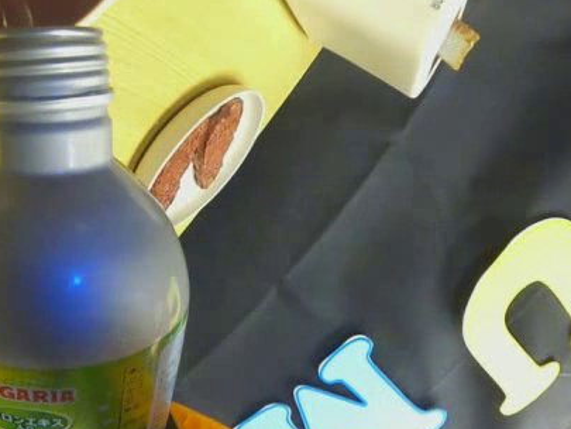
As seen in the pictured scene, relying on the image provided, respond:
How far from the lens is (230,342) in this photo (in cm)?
73.8

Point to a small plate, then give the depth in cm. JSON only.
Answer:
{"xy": [186, 189], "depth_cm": 49.4}

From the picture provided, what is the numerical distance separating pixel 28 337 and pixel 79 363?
0.45 inches

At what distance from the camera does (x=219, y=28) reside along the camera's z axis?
0.375 m

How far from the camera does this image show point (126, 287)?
0.261ft

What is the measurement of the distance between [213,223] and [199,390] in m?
0.331

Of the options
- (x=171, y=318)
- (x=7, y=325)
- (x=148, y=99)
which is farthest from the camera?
(x=148, y=99)

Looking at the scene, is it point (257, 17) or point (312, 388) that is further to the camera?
point (312, 388)

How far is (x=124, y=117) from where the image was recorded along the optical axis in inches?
13.46

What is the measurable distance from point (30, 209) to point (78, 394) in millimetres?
43

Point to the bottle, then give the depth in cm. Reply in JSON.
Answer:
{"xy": [52, 294], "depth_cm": 7.0}

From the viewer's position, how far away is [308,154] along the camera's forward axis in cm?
71.6

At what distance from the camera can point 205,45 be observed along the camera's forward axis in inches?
14.65

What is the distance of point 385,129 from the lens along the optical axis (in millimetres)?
702

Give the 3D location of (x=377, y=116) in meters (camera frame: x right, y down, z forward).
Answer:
(0.154, -0.166, 0.702)

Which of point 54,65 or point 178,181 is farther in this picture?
point 178,181

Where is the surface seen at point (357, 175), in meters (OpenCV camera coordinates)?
(0.115, -0.066, 0.710)

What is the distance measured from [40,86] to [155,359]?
0.067m

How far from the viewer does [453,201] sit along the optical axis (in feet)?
2.281
